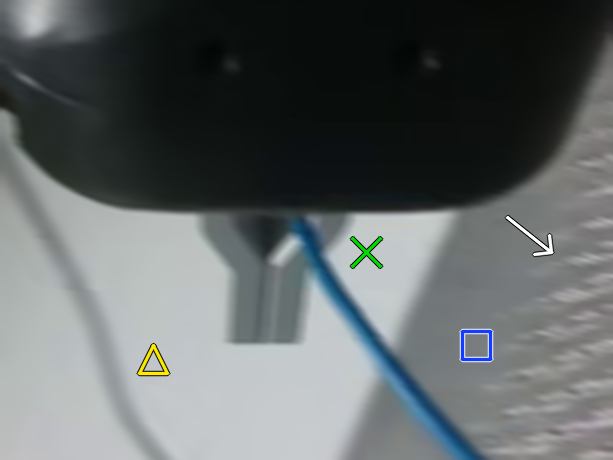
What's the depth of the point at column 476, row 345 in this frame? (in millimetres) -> 413 mm from the camera.
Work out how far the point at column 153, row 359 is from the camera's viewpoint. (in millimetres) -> 466 mm, roughly.
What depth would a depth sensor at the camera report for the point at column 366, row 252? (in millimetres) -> The camera is 468 mm from the point at column 366, row 252.
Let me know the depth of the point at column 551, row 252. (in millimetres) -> I'd say 430 mm.
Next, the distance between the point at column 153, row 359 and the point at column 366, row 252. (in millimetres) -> 123 mm
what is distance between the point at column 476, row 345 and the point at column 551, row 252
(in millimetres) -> That's roughly 56 mm.
